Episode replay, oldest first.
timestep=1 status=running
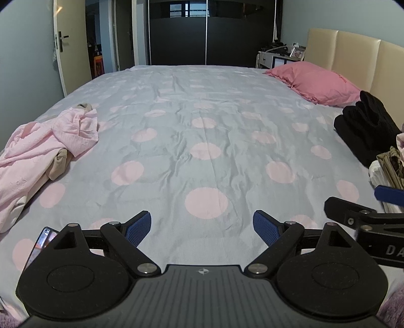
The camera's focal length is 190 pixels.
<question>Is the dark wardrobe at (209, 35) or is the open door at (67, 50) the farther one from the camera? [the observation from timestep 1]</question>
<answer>The dark wardrobe</answer>
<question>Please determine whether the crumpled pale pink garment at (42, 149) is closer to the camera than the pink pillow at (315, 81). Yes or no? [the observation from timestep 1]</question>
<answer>Yes</answer>
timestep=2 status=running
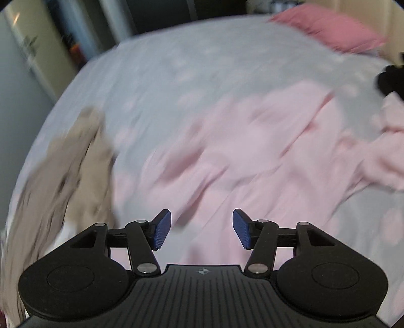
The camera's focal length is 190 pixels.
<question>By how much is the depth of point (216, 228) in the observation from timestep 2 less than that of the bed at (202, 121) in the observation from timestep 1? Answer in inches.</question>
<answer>11.4 inches</answer>
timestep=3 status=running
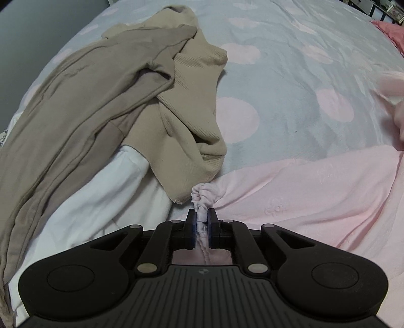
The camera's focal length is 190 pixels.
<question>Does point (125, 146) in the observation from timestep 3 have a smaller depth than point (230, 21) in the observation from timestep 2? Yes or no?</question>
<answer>Yes</answer>
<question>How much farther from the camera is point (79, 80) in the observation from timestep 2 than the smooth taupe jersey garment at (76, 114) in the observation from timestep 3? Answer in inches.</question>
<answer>28.4 inches</answer>
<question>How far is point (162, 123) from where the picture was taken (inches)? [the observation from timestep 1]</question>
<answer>Roughly 21.5 inches</answer>
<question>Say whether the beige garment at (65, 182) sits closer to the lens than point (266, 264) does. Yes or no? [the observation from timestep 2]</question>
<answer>No</answer>
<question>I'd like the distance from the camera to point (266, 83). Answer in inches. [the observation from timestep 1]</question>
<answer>Roughly 40.1 inches</answer>
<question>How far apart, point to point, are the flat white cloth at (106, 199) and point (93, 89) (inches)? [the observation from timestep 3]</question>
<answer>Roughly 4.5 inches</answer>
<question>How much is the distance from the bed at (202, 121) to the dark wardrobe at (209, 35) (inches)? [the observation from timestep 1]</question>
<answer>Roughly 82.8 inches</answer>
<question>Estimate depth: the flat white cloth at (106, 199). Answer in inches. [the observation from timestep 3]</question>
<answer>Roughly 5.4 inches</answer>
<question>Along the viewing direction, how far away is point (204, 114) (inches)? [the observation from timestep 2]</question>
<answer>Roughly 16.6 inches</answer>
